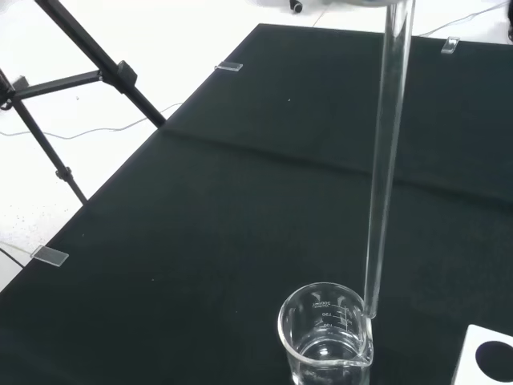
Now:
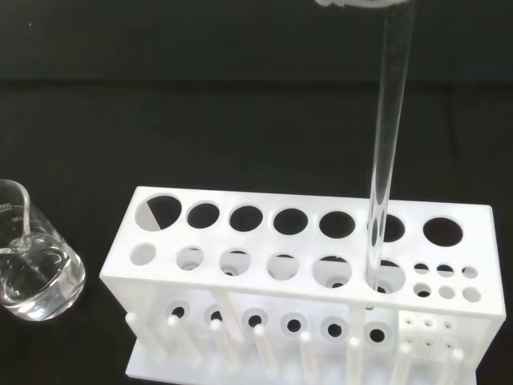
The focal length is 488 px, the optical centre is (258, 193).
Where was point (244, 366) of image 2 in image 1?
out of view
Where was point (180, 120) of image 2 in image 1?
[454, 231]
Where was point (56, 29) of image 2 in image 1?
[317, 110]
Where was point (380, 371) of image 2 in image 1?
out of view
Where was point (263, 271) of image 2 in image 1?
out of view
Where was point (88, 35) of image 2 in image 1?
[349, 121]
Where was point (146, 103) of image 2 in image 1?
[414, 205]
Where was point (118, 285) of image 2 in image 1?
out of view
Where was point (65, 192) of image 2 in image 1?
[341, 281]
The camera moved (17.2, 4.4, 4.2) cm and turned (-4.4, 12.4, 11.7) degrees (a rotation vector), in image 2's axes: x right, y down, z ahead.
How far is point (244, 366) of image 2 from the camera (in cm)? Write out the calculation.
Match in image 1: out of view, so can't triangulate
Depth by eye ~ 33.7 cm
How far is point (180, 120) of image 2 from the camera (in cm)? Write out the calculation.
Match in image 1: (454, 231)
Lens distortion: small
With the camera's turn undone = (454, 231) rotated by (4.4, -12.4, -11.7) degrees = (340, 165)
Disparity in x = 340 - 180 = 160 px
Pixels from centre = 340 - 258 = 82 px
Depth = (focal length * move right - pixels from centre * move ahead) / disparity = (488 * 17.2 - 82 * 4.2) / 160 = (8393.6 - 344.4) / 160 = 8049.2 / 160 = 50.3 cm
